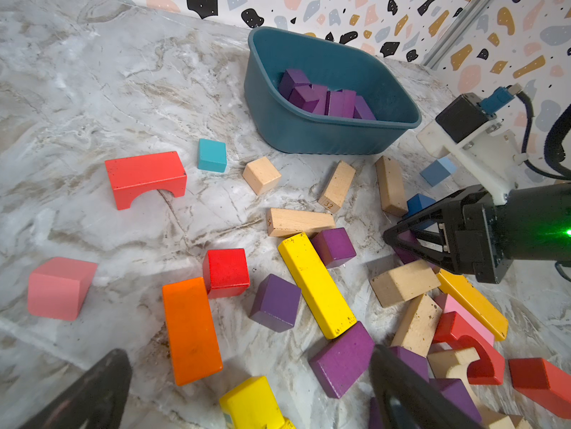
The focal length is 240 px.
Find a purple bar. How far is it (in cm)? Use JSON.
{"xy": [338, 365], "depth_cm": 18.8}
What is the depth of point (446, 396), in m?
0.19
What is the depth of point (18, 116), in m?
0.21
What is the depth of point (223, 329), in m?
0.19
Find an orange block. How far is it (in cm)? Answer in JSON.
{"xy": [193, 343], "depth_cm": 14.9}
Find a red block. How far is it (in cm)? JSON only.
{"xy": [143, 173], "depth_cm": 19.3}
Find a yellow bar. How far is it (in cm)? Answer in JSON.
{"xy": [331, 311], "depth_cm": 20.7}
